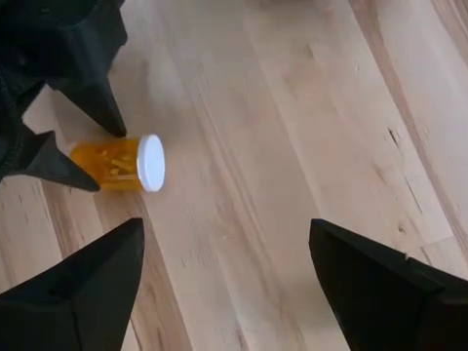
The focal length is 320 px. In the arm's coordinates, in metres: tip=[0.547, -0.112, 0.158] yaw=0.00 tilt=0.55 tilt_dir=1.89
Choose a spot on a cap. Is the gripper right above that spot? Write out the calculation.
Cap: pixel (151, 159)
Where the gripper would land: (247, 228)
Error right in the image ≈ -0.073 m
Error up in the image ≈ 0.054 m
Image right, in the arm's axes = (cos(yaw), sin(yaw)) = (cos(0.00), sin(0.00)) = (1.000, 0.000)
Image up, in the arm's axes = (-sin(yaw), cos(yaw)) = (0.000, 1.000)
Move = error right × image right + error up × image up = -0.073 × (1.000, 0.000) + 0.054 × (0.000, 1.000) = (-0.073, 0.054) m
Goal = tip + move = (0.547, -0.112) + (-0.073, 0.054) = (0.474, -0.058) m
Distance to move = √((-0.073)² + 0.054²) = 0.091 m
Lined up (within 0.02 m)? 0.091 ≥ 0.02, so no
